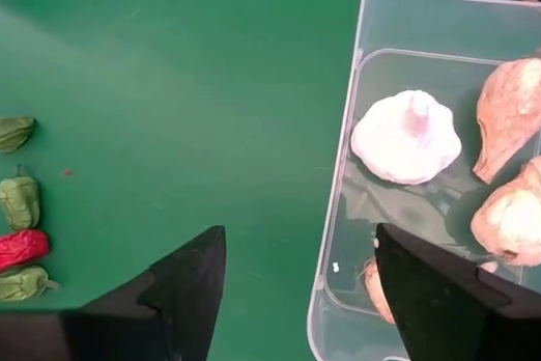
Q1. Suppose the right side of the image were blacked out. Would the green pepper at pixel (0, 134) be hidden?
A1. no

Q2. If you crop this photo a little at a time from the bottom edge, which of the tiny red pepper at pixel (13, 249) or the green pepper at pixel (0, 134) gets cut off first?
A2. the tiny red pepper

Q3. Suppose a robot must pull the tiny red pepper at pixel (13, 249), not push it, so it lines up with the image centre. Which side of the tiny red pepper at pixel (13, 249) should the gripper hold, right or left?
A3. right

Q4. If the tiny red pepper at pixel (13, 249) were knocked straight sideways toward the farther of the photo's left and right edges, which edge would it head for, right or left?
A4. right

